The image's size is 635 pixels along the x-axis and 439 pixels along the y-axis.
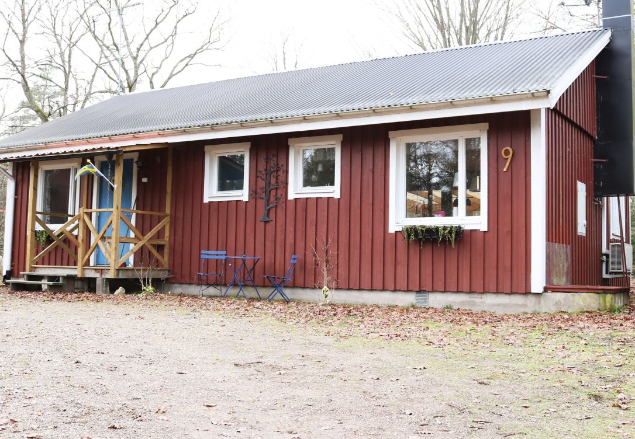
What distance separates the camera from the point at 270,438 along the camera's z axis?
4.19 metres

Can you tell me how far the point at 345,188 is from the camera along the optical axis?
1165 cm

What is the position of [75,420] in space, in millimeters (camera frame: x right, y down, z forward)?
(-1509, 1257, 4419)

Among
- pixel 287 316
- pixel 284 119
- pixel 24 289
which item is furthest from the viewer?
pixel 24 289

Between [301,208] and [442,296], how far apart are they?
9.66 feet

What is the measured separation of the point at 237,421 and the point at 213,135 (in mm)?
8244

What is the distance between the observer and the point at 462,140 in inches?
419

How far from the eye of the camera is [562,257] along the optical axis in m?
11.1

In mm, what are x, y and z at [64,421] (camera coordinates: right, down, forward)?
(-1575, 1255, 4401)

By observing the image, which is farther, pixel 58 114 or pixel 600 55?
pixel 58 114

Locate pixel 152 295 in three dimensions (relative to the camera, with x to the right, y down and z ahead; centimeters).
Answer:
(-296, 136, 1262)

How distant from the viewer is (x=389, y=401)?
499 cm

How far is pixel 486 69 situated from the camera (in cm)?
1173

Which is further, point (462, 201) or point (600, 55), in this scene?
point (600, 55)

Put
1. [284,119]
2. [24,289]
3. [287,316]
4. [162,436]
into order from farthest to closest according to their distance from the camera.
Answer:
[24,289], [284,119], [287,316], [162,436]

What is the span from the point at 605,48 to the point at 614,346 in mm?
7827

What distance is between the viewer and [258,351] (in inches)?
270

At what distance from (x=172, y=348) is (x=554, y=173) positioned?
21.8 feet

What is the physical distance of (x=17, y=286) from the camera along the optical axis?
14.5 metres

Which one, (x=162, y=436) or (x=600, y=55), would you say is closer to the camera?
(x=162, y=436)

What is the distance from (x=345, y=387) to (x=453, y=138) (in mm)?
6216

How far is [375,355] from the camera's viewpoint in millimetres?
6637

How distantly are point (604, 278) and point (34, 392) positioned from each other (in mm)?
11855
